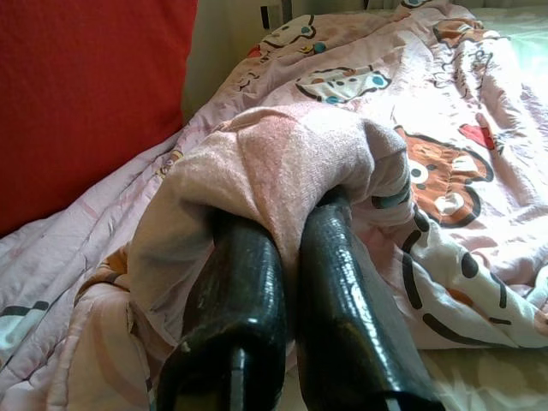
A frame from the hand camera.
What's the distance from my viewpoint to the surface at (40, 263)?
42.8 centimeters
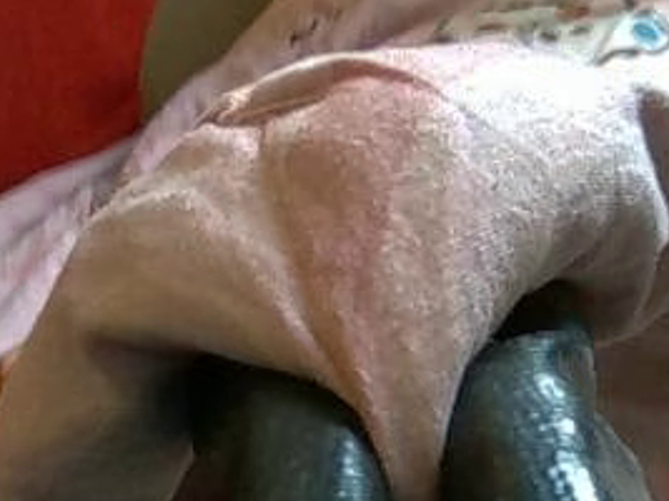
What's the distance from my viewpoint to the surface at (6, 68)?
68.7 centimeters
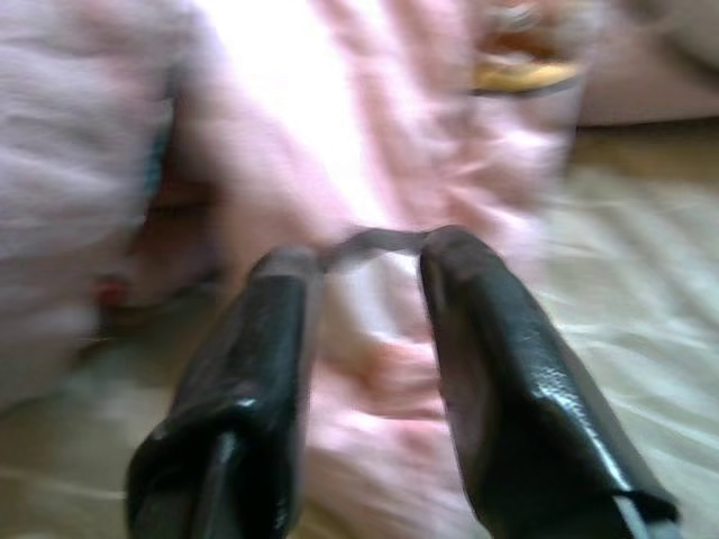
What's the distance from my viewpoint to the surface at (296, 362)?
6.2 centimeters
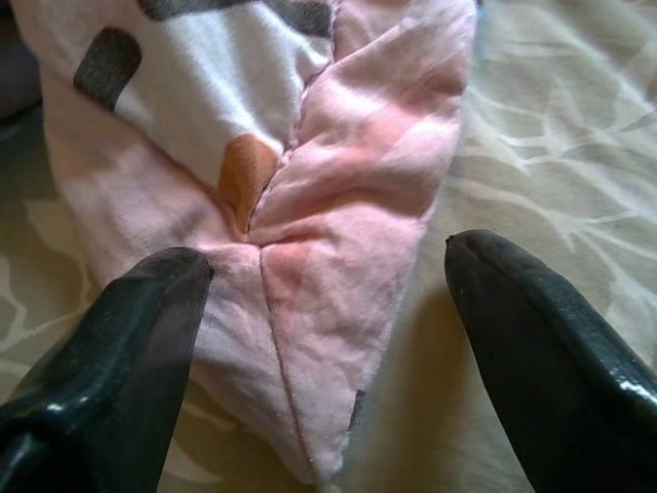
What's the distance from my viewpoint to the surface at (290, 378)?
9.0 centimeters
